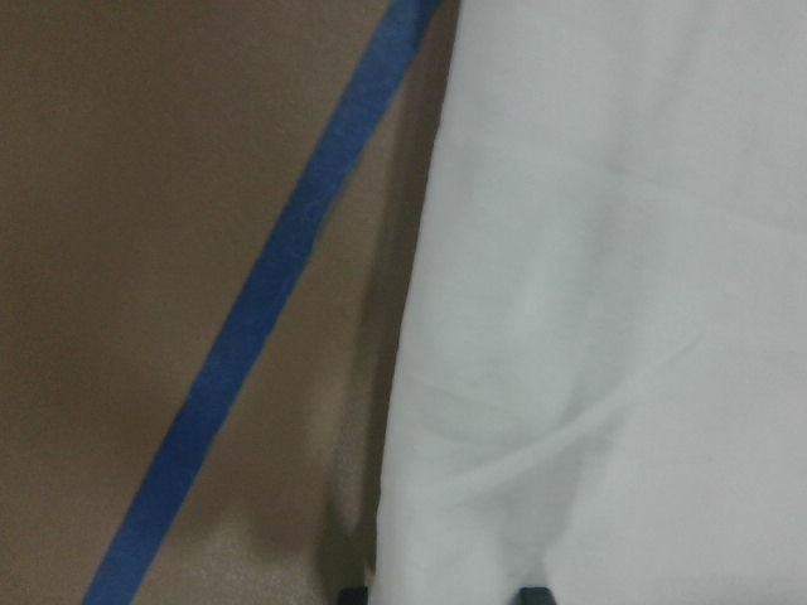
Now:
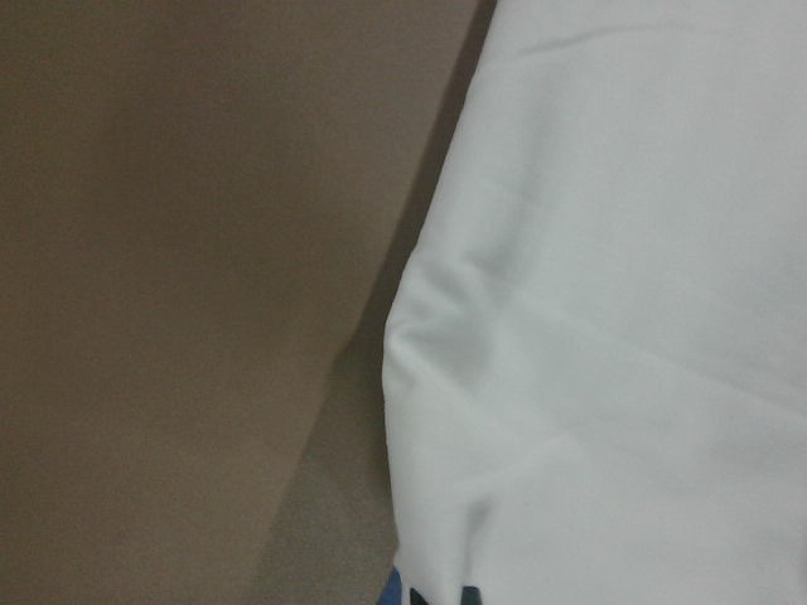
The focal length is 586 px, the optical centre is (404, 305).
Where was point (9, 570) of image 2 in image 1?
out of view
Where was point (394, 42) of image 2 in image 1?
out of view
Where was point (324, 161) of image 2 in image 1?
out of view
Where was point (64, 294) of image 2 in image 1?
out of view
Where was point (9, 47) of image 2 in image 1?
out of view
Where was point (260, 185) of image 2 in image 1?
out of view
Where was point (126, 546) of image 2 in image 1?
out of view
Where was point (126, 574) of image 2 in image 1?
out of view
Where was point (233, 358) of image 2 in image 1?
out of view
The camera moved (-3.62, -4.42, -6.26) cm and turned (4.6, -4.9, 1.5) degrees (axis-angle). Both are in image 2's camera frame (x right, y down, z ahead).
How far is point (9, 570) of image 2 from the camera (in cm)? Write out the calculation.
In image 1: out of view, so can't triangulate
Depth ≈ 17.1 cm
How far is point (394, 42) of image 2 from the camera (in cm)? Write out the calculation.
In image 1: out of view, so can't triangulate
Depth ≈ 17.0 cm
